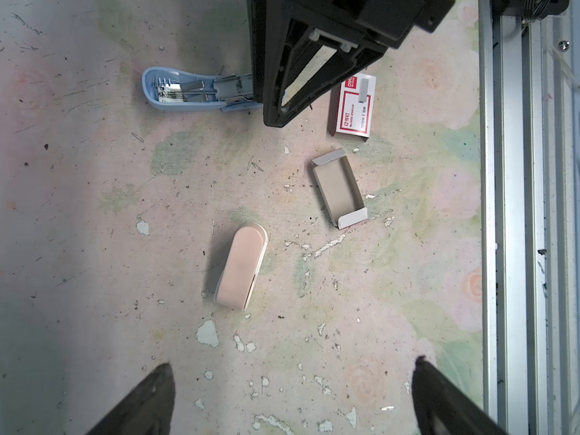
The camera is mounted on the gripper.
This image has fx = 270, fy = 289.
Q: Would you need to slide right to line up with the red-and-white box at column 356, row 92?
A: yes
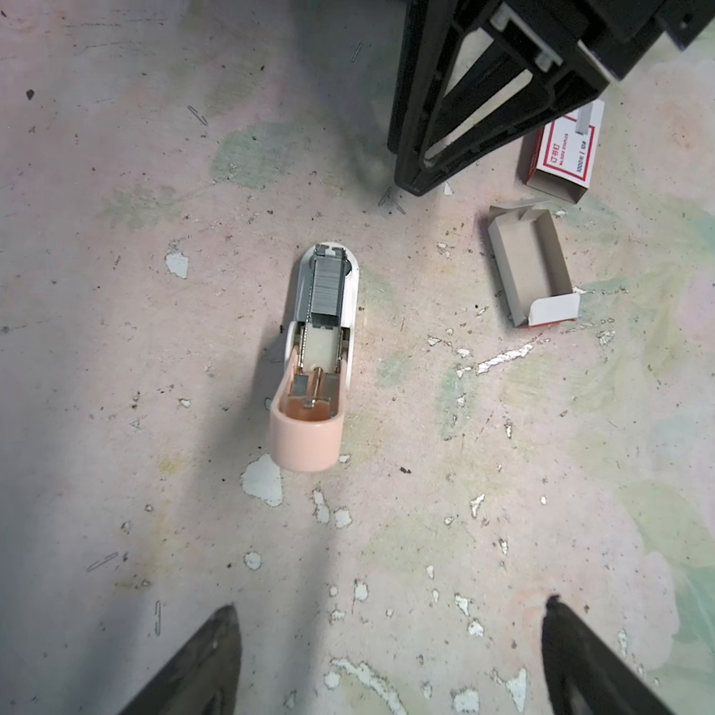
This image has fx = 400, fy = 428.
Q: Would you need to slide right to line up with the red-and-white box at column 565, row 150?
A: yes
